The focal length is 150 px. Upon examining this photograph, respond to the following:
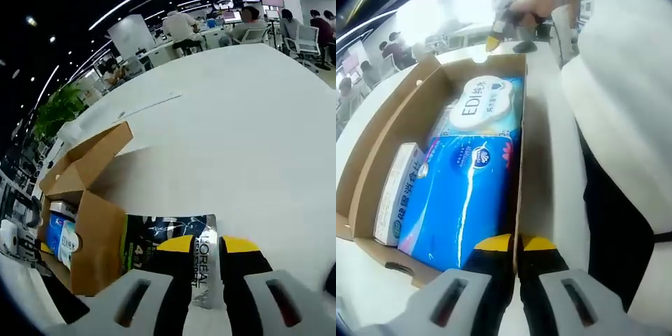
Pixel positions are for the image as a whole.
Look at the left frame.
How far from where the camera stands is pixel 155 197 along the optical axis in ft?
0.77

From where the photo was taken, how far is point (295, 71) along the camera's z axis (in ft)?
0.85

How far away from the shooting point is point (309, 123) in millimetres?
164

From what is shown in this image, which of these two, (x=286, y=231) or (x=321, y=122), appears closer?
(x=286, y=231)

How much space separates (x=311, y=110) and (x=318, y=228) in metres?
0.24

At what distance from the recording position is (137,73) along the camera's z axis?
8.922 ft

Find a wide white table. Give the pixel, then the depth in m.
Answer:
[267,133], 0.197 m

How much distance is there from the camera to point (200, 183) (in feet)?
0.68

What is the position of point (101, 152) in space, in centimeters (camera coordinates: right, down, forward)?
(-10.2, -2.4, 21.0)

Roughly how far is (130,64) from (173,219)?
3391 millimetres

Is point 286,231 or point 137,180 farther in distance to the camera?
point 137,180

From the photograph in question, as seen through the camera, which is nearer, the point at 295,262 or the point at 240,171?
the point at 295,262

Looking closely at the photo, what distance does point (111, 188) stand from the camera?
0.30 m

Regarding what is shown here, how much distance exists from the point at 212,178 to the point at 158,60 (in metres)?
3.29

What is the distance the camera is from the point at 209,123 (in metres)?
0.27

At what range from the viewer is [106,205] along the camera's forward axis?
0.20 meters

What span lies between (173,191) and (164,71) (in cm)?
69.5

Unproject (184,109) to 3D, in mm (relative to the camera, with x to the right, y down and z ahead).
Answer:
(35, -142, 338)
